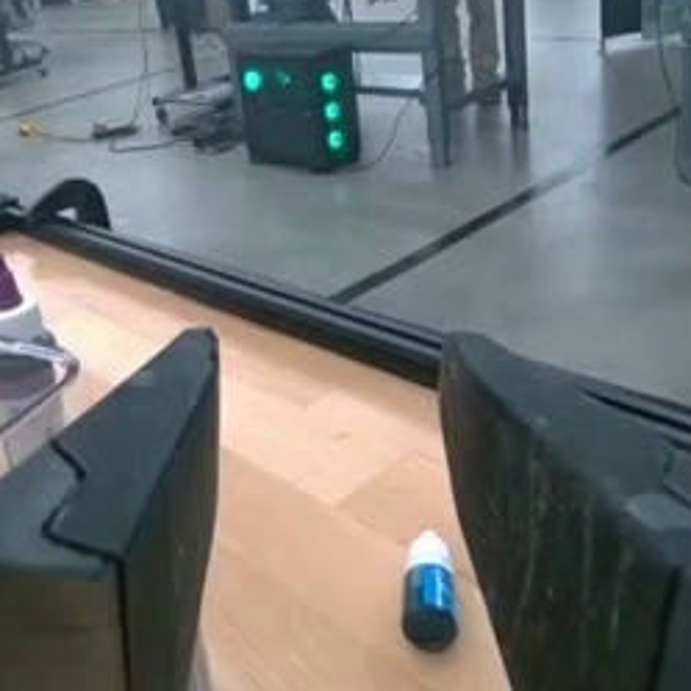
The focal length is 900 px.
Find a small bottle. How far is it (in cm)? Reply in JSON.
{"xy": [428, 586], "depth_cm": 30.9}
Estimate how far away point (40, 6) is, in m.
5.348
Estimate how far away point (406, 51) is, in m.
3.364
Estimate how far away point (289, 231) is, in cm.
301.9
